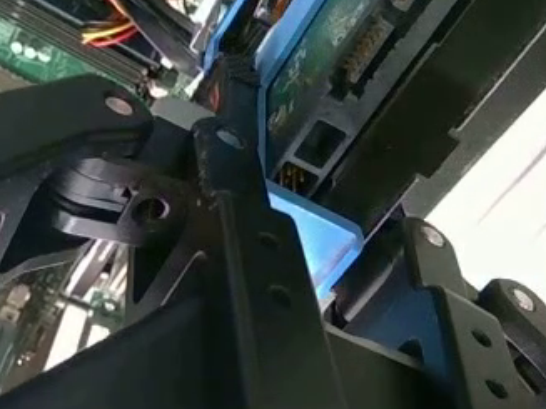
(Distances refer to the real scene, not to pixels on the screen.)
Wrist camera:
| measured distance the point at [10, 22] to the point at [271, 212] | 0.309 meters. |
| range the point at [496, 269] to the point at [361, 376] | 0.423 meters. |
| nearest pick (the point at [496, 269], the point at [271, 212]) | The point at [271, 212]. |
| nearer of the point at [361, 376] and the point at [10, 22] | The point at [361, 376]. |
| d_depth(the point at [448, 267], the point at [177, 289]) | 0.022 meters. |
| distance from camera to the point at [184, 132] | 0.119 meters. |
